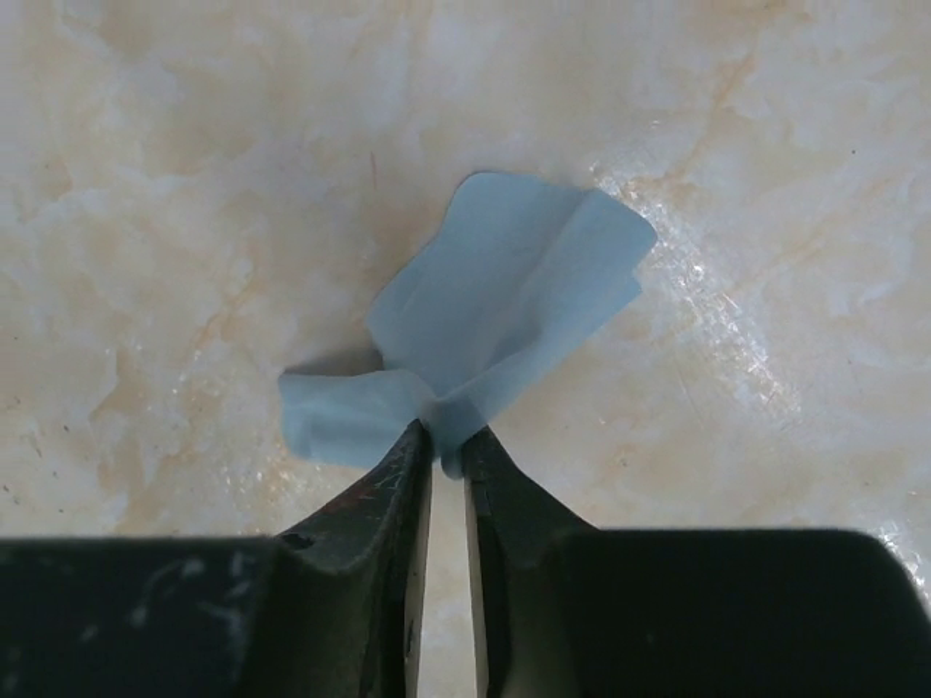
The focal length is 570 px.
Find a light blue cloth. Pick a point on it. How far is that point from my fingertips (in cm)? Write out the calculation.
Where the fingertips would meet: at (451, 431), depth: about 14.9 cm
Light blue cloth: at (509, 291), depth: about 15.9 cm
Ahead = object depth - fingertip depth = 15.9 - 14.9 = 1.0 cm
Right of the fingertips: about 1.6 cm
Down from the fingertips: about -3.7 cm
Distance = sqrt(ahead^2 + right^2 + down^2) = sqrt(1.0^2 + 1.6^2 + (-3.7)^2) = 4.2 cm
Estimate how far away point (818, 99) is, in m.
0.142
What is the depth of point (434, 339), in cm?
16.4
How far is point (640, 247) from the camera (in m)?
0.153
